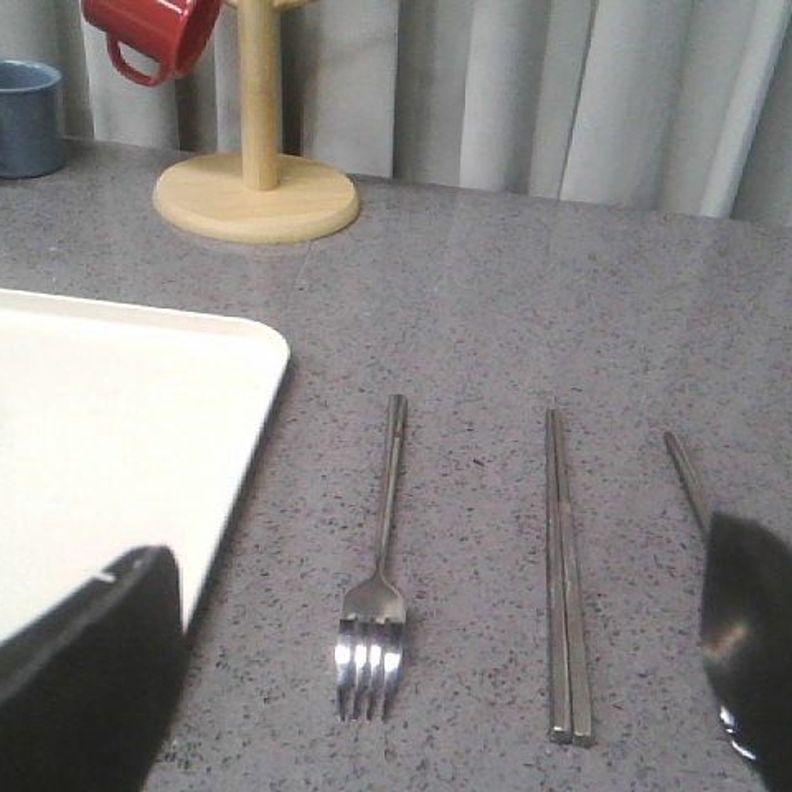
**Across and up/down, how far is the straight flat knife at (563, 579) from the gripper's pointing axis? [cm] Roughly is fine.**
5 centimetres right, 13 centimetres down

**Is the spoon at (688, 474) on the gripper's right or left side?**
right

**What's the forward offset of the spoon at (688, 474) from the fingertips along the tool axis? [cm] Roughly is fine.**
26 centimetres

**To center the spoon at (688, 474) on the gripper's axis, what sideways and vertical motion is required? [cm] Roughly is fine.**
12 centimetres right, 11 centimetres down

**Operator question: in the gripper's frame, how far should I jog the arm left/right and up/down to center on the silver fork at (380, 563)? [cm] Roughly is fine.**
3 centimetres left, 12 centimetres down

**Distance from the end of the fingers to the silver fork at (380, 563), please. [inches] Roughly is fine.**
9 inches

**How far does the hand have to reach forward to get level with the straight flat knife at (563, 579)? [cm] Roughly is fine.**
19 centimetres

